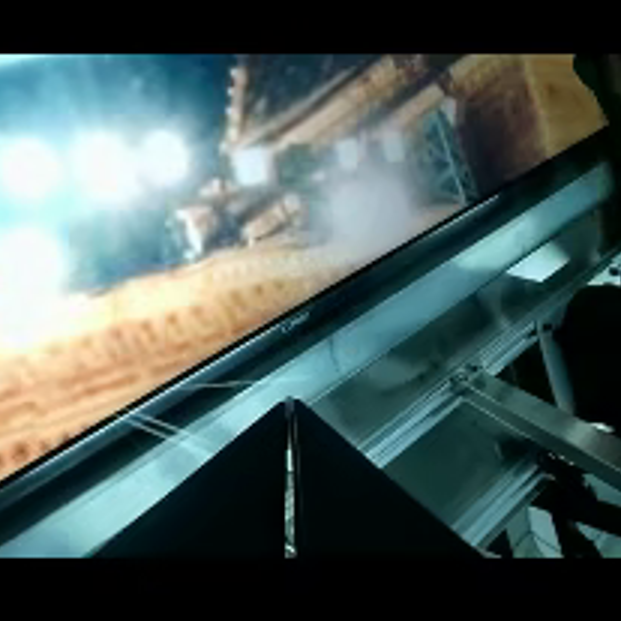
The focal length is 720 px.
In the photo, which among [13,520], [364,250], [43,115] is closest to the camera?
[13,520]

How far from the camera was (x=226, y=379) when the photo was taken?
515 millimetres

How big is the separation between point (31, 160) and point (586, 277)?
547 mm

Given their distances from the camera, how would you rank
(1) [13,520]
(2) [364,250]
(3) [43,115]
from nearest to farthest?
(1) [13,520]
(3) [43,115]
(2) [364,250]

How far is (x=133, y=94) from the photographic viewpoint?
447 mm

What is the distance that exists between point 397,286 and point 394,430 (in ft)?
0.388

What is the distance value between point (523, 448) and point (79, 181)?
1.588ft

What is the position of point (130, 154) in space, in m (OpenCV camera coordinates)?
(-0.113, -0.098, 0.451)

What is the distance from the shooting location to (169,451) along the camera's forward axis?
1.558ft

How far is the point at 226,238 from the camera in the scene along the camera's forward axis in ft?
1.650

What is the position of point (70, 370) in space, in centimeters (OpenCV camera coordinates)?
(-14.8, 3.7, 44.1)

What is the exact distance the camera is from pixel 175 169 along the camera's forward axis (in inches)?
18.62

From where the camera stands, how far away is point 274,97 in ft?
1.703

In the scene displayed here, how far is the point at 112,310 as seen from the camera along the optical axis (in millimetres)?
454

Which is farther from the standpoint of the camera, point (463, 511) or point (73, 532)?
point (463, 511)

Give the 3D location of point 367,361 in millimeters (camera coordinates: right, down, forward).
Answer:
(45, 41, 578)

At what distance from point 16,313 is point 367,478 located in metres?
0.340

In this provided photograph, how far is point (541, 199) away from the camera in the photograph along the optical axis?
709 mm

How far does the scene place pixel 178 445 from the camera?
0.479m

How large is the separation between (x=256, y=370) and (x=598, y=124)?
49.0 centimetres

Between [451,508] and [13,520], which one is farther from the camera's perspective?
[451,508]

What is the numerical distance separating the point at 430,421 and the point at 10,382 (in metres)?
0.333

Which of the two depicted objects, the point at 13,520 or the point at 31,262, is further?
the point at 31,262
